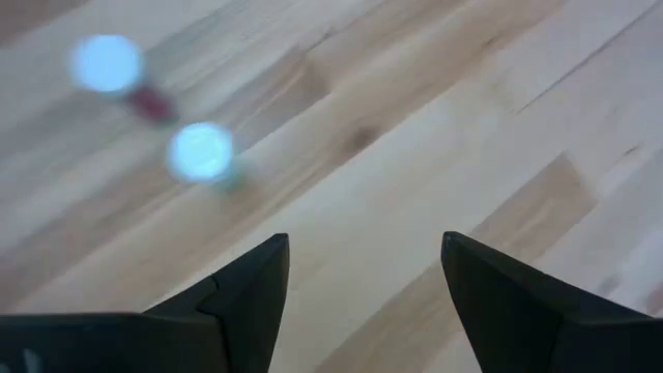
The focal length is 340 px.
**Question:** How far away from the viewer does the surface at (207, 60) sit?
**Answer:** 0.214 meters

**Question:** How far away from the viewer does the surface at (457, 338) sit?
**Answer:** 0.217 meters

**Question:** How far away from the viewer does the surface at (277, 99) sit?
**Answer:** 0.218 meters

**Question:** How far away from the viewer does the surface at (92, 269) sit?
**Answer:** 0.190 meters

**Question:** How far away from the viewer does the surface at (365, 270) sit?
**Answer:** 0.214 meters

